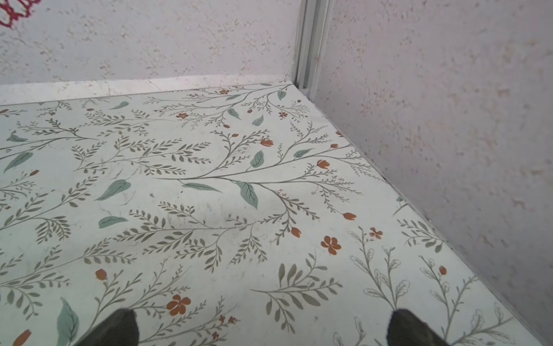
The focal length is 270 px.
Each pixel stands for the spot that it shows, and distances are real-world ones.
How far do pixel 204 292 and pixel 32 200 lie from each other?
0.608ft

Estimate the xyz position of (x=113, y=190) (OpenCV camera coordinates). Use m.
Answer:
(-0.159, 0.016, 0.249)

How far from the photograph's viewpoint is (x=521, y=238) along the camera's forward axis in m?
0.239

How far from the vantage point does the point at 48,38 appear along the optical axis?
35.8cm

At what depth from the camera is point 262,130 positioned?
352 millimetres

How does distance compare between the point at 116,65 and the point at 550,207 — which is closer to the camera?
the point at 550,207

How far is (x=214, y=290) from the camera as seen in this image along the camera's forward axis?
0.622ft

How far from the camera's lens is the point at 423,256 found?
22.9cm

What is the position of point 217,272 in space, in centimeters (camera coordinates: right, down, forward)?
(-4.5, 7.1, 19.9)

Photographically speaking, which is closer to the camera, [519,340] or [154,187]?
[519,340]

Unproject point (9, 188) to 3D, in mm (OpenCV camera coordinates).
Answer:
(-253, 14, 237)

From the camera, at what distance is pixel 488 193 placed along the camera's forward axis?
260 millimetres

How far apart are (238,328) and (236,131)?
0.225m

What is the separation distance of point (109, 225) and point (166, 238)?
5.3cm

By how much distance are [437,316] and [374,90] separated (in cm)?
27.4

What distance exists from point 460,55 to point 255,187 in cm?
23.4

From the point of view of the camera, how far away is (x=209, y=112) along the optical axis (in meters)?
0.374

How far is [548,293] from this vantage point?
0.227m

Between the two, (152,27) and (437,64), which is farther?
(152,27)

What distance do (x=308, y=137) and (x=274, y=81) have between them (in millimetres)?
199

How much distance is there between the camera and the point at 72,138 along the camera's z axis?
0.301 meters

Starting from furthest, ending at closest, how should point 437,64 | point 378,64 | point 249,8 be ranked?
point 249,8 → point 378,64 → point 437,64

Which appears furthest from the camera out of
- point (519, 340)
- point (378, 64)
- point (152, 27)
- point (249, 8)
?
point (249, 8)
